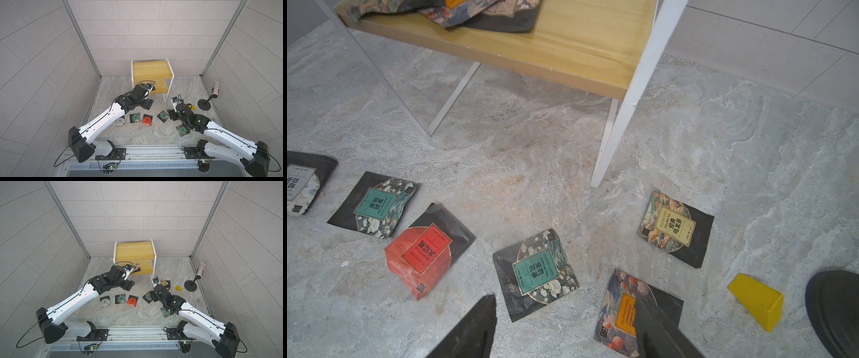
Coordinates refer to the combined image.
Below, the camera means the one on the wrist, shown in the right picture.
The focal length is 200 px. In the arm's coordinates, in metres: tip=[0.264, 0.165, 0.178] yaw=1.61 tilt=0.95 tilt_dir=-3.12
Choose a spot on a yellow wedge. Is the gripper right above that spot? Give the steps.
Yellow wedge: at (757, 300)
Where the gripper would land: (562, 303)
Offset right in the picture ≈ 0.231 m
Offset up in the picture ≈ 0.005 m
Picture right, in the arm's axes = (cos(yaw), sin(yaw)) = (cos(1.61), sin(1.61)) = (-0.039, 0.999)
Picture up, in the arm's axes = (-sin(yaw), cos(yaw)) = (-0.999, -0.039)
Move = offset right × picture right + offset up × picture up = 0.231 × (-0.039, 0.999) + 0.005 × (-0.999, -0.039) = (-0.014, 0.231) m
New position = tip + move = (0.264, 0.165) + (-0.014, 0.231) = (0.250, 0.396) m
Length of the move = √((-0.014)² + 0.231²) = 0.231 m
Lined up (within 0.02 m)? 0.231 ≥ 0.02, so no
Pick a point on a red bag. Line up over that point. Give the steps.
Red bag: at (426, 251)
Where the gripper would land: (562, 303)
Offset right in the picture ≈ -0.177 m
Offset up in the picture ≈ 0.055 m
Picture right, in the arm's axes = (cos(yaw), sin(yaw)) = (cos(1.61), sin(1.61)) = (-0.039, 0.999)
Picture up, in the arm's axes = (-sin(yaw), cos(yaw)) = (-0.999, -0.039)
Move = offset right × picture right + offset up × picture up = -0.177 × (-0.039, 0.999) + 0.055 × (-0.999, -0.039) = (-0.048, -0.179) m
New position = tip + move = (0.264, 0.165) + (-0.048, -0.179) = (0.216, -0.014) m
Length of the move = √((-0.048)² + (-0.179)²) = 0.185 m
Lined up before moving (within 0.02 m)? 0.185 ≥ 0.02, so no
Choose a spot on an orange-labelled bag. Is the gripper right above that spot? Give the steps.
Orange-labelled bag: at (624, 313)
Where the gripper would land: (562, 303)
Offset right in the picture ≈ 0.075 m
Offset up in the picture ≈ -0.009 m
Picture right, in the arm's axes = (cos(yaw), sin(yaw)) = (cos(1.61), sin(1.61)) = (-0.039, 0.999)
Picture up, in the arm's axes = (-sin(yaw), cos(yaw)) = (-0.999, -0.039)
Move = offset right × picture right + offset up × picture up = 0.075 × (-0.039, 0.999) + (-0.009) × (-0.999, -0.039) = (0.006, 0.075) m
New position = tip + move = (0.264, 0.165) + (0.006, 0.075) = (0.270, 0.240) m
Length of the move = √(0.006² + 0.075²) = 0.075 m
Lined up (within 0.02 m)? 0.075 ≥ 0.02, so no
